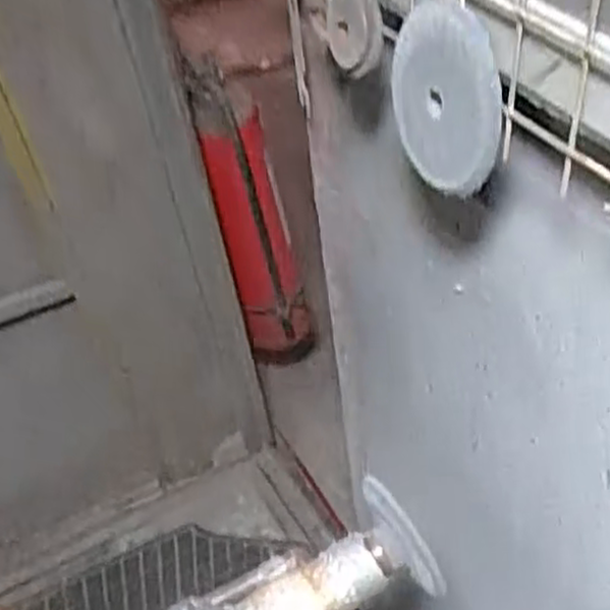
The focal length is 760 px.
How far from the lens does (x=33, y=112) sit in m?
1.29

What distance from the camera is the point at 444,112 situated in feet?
1.69

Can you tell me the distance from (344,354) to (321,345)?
949 millimetres

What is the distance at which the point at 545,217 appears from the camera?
0.54m

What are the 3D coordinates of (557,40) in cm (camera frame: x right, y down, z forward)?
(14.2, -14.2, 44.0)

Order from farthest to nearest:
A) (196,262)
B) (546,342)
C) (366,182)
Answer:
(196,262) → (366,182) → (546,342)

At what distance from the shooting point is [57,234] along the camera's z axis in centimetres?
134.1

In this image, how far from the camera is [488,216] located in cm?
62.3

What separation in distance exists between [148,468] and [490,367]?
1086 millimetres

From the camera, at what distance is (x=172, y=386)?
1.55 metres

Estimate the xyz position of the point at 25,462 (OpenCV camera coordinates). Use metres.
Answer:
(-0.545, 0.329, 1.599)

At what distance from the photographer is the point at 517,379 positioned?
0.67 meters

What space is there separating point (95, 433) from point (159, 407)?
0.455 feet

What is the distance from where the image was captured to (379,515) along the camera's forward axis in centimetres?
68.8

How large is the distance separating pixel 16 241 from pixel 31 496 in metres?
0.58

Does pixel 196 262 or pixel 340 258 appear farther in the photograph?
pixel 196 262

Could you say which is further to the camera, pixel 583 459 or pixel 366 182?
pixel 366 182

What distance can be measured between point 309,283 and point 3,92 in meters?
0.81

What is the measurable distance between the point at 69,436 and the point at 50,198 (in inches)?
19.58

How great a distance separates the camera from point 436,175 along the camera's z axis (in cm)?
54.4

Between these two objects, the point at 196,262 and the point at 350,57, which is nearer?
the point at 350,57

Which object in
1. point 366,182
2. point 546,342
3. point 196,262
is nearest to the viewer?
point 546,342

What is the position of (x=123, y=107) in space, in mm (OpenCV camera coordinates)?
(-264, -284, 1337)
